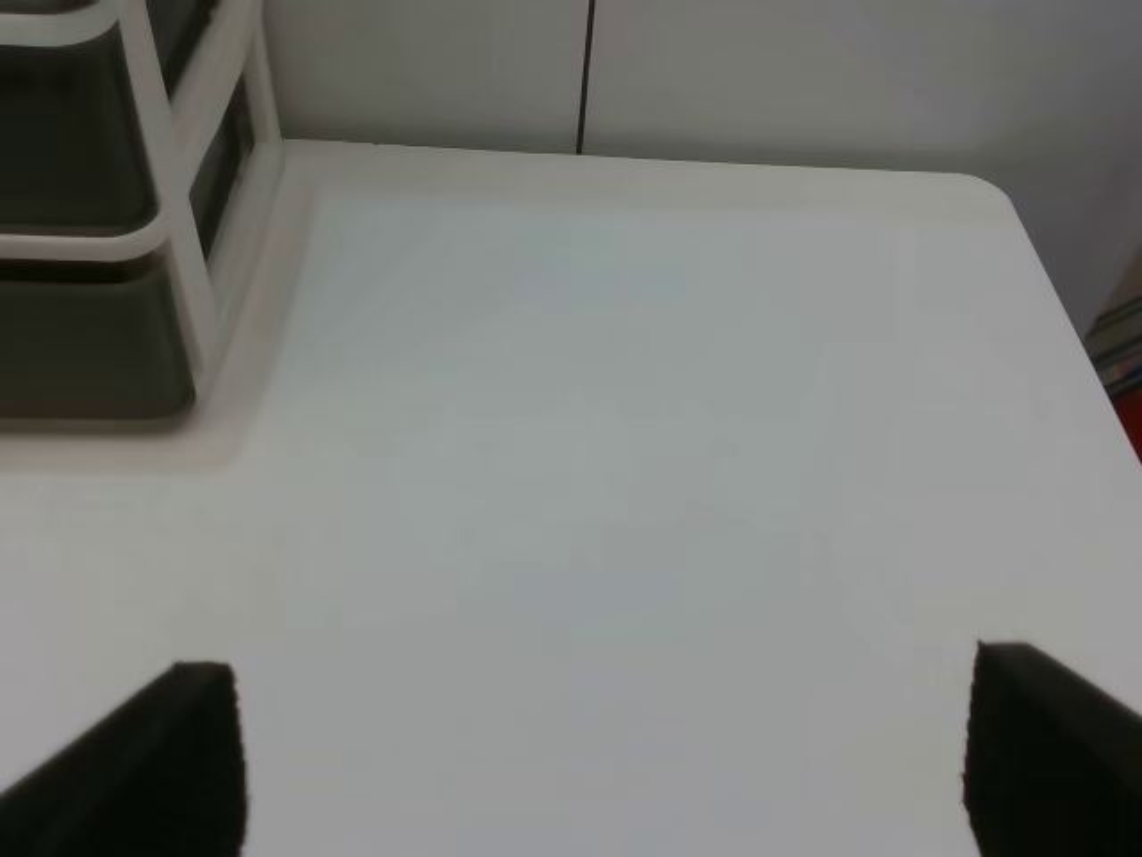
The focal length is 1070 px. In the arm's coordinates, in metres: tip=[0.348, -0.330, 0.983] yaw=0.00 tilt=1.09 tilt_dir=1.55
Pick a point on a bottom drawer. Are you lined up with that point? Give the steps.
Bottom drawer: pixel (93, 349)
Where the gripper would land if lowered vertically: below the image
Error right in the image ~ -0.181 m
Error up in the image ~ 0.248 m
Image right, in the arm's axes = (cos(yaw), sin(yaw)) = (cos(0.00), sin(0.00)) = (1.000, 0.000)
Image up, in the arm's axes = (-sin(yaw), cos(yaw)) = (0.000, 1.000)
Move = error right * image right + error up * image up = -0.181 * (1.000, 0.000) + 0.248 * (0.000, 1.000) = (-0.181, 0.248) m
New position = tip + move = (0.348, -0.330) + (-0.181, 0.248) = (0.167, -0.082) m
Length of the move = sqrt((-0.181)**2 + 0.248**2) = 0.307 m
Lined up (within 0.02 m)? 0.307 >= 0.02, so no
